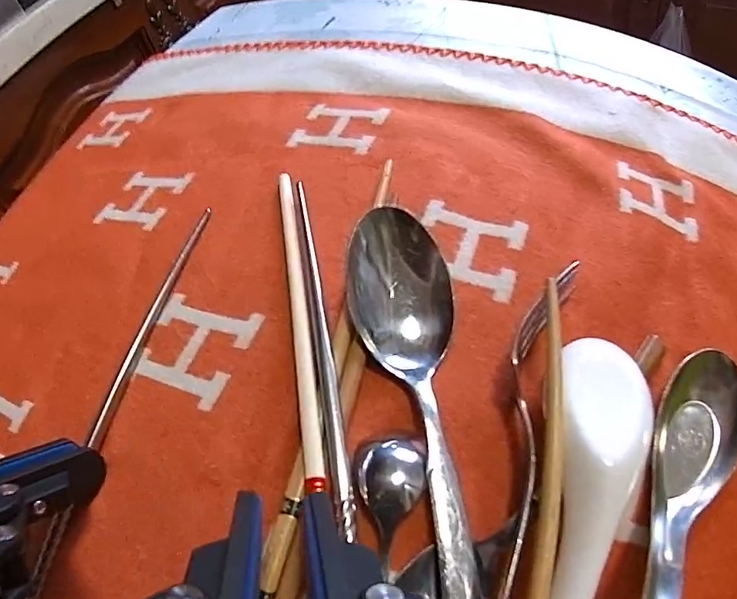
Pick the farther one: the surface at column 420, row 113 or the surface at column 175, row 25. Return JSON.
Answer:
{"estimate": "surface at column 175, row 25"}
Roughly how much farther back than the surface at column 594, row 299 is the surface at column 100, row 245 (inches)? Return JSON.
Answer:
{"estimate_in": 1.8}
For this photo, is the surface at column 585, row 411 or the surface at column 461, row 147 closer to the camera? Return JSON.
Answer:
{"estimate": "surface at column 585, row 411"}
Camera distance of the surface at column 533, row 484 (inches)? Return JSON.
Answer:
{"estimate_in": 5.1}
